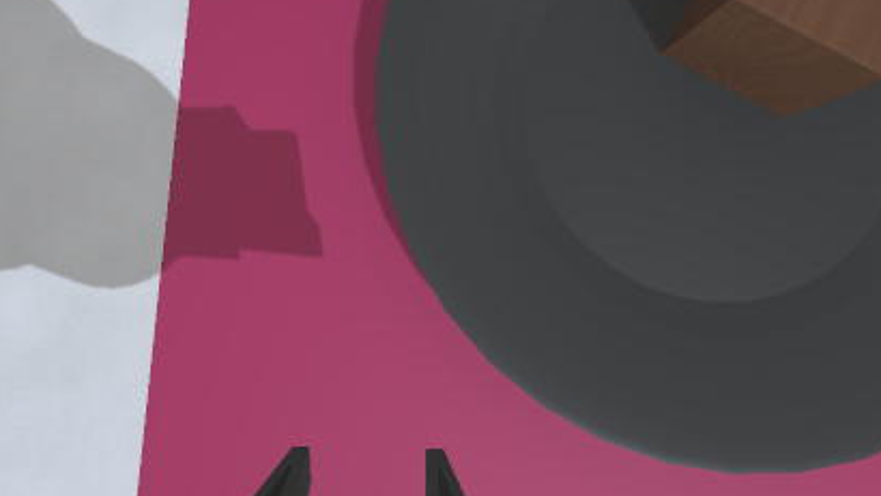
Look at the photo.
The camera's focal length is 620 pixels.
closer_to_gripper pixel (374, 258) or pixel (71, 119): Pixel (374, 258).
the plate at pixel (654, 174) left or right of hand: Right.
end effector to the plate at pixel (654, 174) axial: 8.9 centimeters.
pixel (256, 353) left/right of gripper: Left.
depth to pixel (256, 353): 18.2 centimeters.
